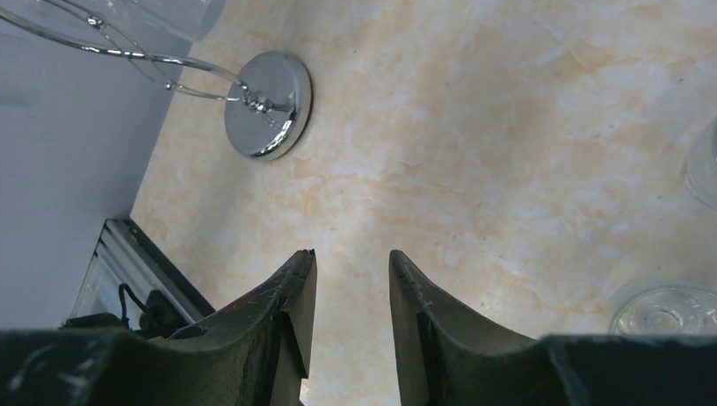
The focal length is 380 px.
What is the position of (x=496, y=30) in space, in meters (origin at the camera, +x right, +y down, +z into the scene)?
(0.134, -0.168, 0.367)

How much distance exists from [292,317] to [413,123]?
340 millimetres

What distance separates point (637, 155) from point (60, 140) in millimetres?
769

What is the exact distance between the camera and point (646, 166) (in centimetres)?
29.5

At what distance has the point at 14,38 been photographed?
0.514 m

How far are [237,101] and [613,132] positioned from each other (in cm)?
43.4

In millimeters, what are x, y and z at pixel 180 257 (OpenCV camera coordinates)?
(-279, 85, 595)

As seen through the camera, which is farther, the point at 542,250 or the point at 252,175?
the point at 252,175

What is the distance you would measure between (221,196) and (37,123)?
30.9cm

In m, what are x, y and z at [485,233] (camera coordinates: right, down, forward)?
(0.119, 0.029, 0.356)

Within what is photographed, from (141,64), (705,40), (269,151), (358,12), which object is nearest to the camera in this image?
(705,40)

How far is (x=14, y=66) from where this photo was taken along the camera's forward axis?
52.7 centimetres

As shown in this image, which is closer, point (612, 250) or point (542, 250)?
point (612, 250)

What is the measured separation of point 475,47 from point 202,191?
16.98 inches

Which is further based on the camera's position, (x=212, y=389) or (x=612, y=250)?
(x=612, y=250)

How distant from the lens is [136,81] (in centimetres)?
65.1

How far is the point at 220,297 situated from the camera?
0.538 m

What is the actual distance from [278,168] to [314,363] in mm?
247

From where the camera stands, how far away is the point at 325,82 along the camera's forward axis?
1.553 ft

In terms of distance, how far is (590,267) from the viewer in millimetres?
309

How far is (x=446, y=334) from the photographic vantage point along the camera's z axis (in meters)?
0.070

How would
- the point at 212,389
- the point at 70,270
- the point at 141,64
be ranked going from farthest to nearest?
the point at 70,270, the point at 141,64, the point at 212,389

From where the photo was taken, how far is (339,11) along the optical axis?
0.471m
